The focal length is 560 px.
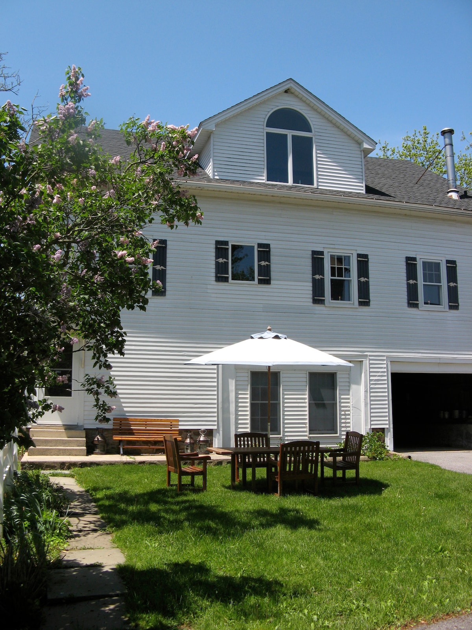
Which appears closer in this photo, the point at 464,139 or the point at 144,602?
the point at 144,602

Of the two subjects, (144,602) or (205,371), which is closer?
(144,602)

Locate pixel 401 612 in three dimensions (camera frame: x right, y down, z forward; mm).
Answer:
(1377, 2478, 4641)

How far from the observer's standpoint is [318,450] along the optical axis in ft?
29.8

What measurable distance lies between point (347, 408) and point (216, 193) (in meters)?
6.88

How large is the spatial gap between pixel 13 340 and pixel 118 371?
370 inches

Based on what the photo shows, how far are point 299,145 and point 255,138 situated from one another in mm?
1373

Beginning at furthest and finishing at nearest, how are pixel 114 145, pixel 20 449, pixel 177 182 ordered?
pixel 114 145 → pixel 177 182 → pixel 20 449

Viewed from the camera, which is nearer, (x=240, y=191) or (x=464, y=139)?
(x=240, y=191)

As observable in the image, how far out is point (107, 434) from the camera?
13.4 meters

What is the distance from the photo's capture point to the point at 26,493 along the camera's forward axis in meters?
6.83

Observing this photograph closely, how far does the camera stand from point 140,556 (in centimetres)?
562

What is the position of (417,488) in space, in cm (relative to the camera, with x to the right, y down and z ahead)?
(323, 308, 991)

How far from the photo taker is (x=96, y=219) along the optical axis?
636 cm

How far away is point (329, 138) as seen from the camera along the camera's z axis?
16328 millimetres

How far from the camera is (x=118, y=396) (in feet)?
45.0

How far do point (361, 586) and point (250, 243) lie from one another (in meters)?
10.9

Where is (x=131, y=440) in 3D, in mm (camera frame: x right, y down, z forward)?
(-2498, 2976, 13281)

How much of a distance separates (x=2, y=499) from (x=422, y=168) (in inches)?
780

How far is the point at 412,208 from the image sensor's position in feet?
53.0

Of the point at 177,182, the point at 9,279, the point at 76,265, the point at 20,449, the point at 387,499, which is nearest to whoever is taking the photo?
the point at 9,279

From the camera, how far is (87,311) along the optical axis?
6.50 m

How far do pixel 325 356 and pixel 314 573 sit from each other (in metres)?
4.85
